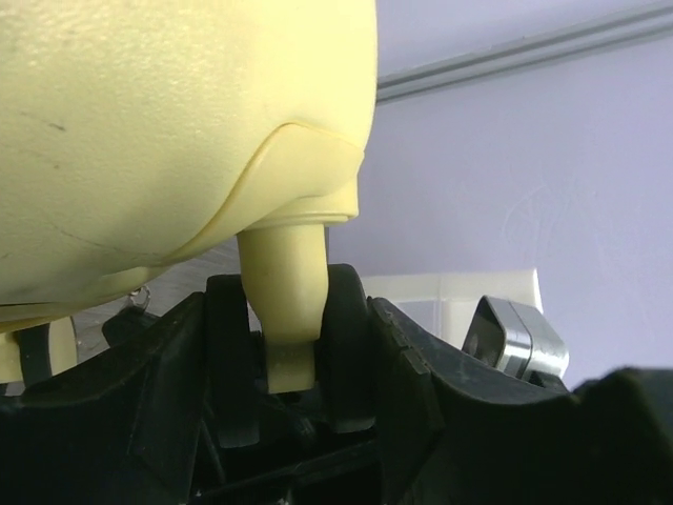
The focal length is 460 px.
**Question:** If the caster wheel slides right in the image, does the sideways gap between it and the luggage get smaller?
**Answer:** no

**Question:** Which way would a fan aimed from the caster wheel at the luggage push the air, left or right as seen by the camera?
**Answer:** left

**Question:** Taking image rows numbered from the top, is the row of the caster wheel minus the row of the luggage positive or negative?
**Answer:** positive

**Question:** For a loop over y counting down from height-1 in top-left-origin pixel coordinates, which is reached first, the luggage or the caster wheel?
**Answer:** the caster wheel

